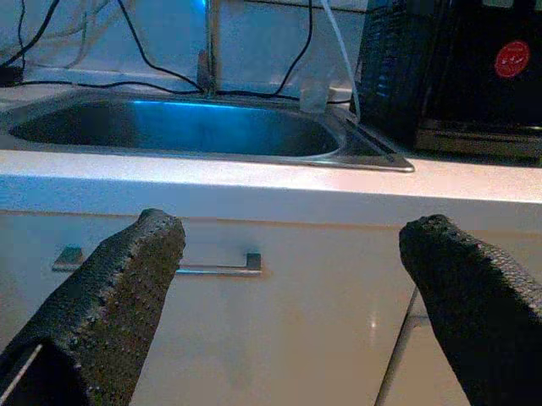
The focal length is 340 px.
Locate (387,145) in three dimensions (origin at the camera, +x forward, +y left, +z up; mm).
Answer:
(507, -174, 78)

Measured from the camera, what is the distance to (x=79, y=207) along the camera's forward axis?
30.9 cm

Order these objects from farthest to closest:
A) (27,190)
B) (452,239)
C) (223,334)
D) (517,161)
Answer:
(517,161), (223,334), (27,190), (452,239)

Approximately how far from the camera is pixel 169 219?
9.6 centimetres

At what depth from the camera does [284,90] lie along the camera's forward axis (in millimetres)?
795

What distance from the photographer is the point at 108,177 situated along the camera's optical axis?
305 mm

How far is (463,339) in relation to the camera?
76 mm

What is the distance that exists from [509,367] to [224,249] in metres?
0.30

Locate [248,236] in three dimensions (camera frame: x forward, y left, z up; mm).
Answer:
(341, 21, -39)

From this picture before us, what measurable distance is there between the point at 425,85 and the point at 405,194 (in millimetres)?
192

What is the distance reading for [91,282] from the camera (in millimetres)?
65

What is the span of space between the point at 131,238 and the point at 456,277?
76mm

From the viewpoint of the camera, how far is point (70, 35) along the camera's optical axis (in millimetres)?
714

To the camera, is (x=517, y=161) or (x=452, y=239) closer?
(x=452, y=239)

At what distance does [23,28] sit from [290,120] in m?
0.57

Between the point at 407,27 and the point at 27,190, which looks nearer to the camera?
the point at 27,190

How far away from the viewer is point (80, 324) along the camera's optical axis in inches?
2.23

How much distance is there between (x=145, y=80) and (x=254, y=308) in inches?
23.51

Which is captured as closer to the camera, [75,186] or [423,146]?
[75,186]

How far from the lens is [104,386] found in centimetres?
6.1

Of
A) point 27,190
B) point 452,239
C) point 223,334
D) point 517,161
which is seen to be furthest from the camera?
point 517,161

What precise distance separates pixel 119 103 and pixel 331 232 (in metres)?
0.53

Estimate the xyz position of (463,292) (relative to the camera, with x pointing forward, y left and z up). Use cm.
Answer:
(7.7, -4.4, -2.1)
